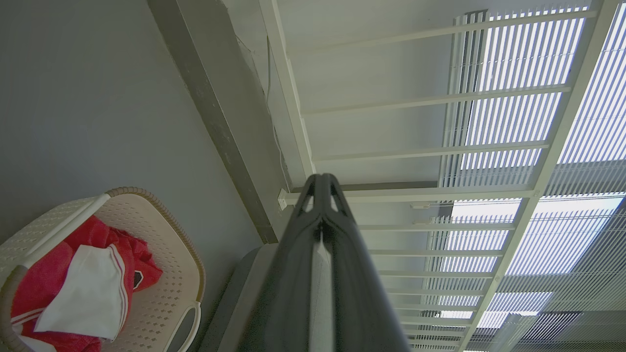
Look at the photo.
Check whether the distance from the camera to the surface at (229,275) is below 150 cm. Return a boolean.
True

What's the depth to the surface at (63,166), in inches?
14.4 in

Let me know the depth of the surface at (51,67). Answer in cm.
35.4 cm

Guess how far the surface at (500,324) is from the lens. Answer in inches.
64.9 in

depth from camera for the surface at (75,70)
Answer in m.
0.389 m

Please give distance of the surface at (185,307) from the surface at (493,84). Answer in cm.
107.4 cm

